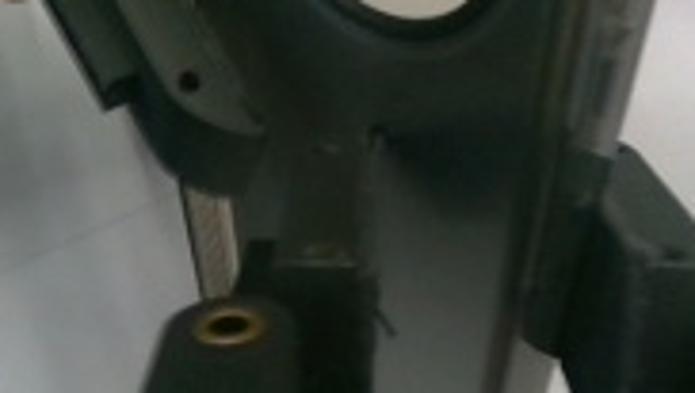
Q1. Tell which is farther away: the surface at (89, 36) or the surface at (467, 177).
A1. surface at (89, 36)

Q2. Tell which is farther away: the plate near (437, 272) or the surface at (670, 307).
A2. plate near (437, 272)

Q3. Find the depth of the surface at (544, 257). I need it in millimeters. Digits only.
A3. 85

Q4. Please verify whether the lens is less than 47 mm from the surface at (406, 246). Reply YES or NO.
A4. NO

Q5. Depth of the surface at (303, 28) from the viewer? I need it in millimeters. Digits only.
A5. 97

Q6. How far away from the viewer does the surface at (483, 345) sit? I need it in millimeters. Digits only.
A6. 97

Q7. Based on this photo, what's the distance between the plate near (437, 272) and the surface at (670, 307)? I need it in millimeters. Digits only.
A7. 32

